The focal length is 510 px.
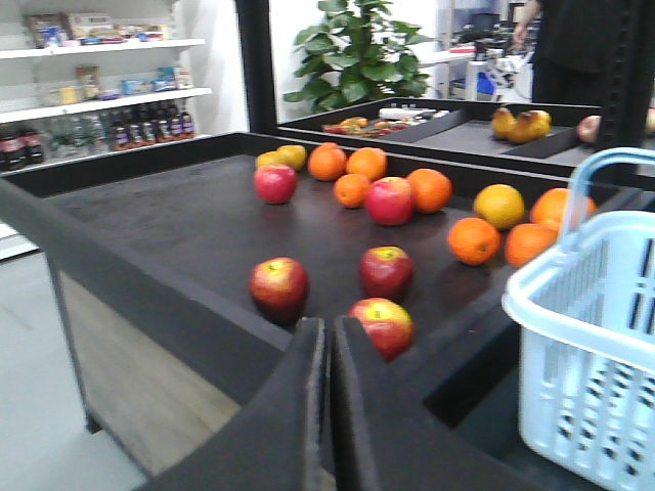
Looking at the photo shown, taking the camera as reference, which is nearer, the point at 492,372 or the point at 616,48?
the point at 492,372

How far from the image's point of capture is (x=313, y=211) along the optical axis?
1.08 m

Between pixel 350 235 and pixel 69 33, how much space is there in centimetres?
263.4

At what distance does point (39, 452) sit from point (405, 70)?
251.1 centimetres

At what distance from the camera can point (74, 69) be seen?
2997mm

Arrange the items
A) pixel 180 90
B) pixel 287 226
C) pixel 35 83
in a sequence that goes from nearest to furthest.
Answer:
pixel 287 226 → pixel 35 83 → pixel 180 90

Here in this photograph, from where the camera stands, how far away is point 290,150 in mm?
1355

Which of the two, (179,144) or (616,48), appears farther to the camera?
(179,144)

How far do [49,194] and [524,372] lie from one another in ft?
4.01

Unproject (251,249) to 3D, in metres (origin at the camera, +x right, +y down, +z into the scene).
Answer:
(-0.132, 0.033, 0.902)

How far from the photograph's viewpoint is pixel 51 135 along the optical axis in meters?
2.94

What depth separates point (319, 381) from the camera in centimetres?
9.0

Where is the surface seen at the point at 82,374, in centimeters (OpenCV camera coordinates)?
(-62.8, 37.5, 132.6)

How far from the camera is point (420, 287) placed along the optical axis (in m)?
0.73

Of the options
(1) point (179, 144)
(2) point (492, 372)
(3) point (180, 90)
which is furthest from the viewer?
(3) point (180, 90)

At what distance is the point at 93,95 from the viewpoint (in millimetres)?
2990

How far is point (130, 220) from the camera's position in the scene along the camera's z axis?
1076 mm

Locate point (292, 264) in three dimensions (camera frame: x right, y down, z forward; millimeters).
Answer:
(-42, 44, 647)

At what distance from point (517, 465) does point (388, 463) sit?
0.43m

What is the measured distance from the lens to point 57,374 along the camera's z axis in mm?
1715

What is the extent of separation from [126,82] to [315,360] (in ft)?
11.18

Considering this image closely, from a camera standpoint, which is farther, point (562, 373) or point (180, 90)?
point (180, 90)

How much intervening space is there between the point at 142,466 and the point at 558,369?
1.05m
